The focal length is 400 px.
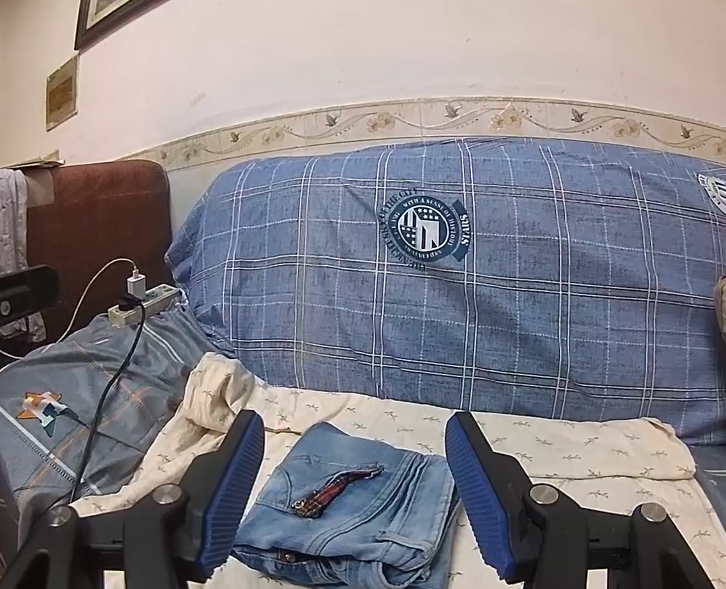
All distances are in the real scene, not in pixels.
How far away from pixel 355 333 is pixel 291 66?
2.469 feet

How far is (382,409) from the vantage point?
0.627m

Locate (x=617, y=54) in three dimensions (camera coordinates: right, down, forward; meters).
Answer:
(0.617, -0.588, 0.670)

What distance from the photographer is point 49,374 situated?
491 mm

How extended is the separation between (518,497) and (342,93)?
3.281 ft

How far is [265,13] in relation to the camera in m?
0.897

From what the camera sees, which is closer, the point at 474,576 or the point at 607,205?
the point at 474,576

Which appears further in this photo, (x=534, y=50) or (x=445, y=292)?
(x=534, y=50)

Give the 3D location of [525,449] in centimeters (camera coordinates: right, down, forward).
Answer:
(23.2, 21.6, 49.1)

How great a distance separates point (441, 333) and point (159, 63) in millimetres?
1243

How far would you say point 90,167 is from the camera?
850mm

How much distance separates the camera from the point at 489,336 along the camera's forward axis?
0.600 m

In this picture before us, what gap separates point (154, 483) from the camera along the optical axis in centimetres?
43.3

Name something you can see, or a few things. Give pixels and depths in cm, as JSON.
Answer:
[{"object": "cream sheet", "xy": [569, 456], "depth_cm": 45.4}, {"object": "blue checked cushion", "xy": [473, 271], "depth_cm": 61.7}, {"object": "jeans", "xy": [351, 514], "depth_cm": 34.6}]

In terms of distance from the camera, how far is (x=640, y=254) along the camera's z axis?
53.0 centimetres

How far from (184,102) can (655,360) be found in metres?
1.366

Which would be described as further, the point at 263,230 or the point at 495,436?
the point at 263,230

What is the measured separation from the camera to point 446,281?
63.0cm
